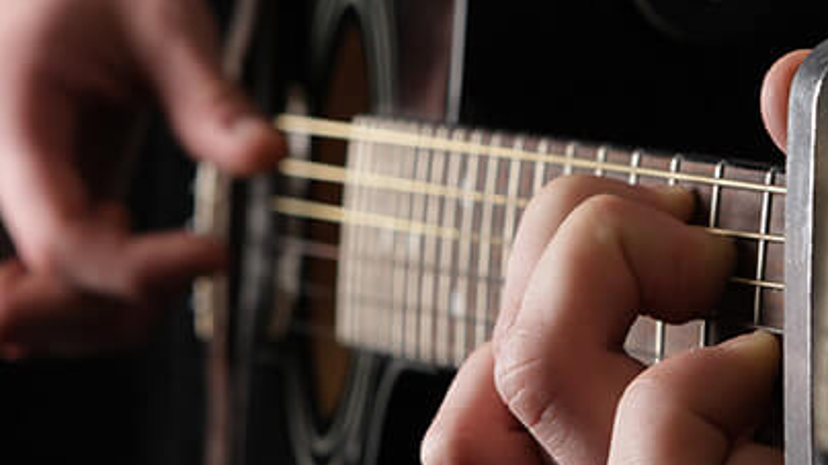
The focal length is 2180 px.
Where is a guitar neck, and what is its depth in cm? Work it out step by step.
Position in the image: (472, 224)
Endpoints: (345, 232), (779, 236)
Size in pixels = sqrt((779 - 345)**2 + (236 - 232)**2) = 434 px
Actual size ~ 8.9 cm
Depth = focal length * actual size / size in pixels = 2180 * 8.9 / 434 = 44.7 cm
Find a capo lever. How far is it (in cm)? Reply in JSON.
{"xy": [824, 234], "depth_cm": 31.8}
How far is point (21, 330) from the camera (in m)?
0.647
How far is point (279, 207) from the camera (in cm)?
62.7
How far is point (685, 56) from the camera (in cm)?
50.4
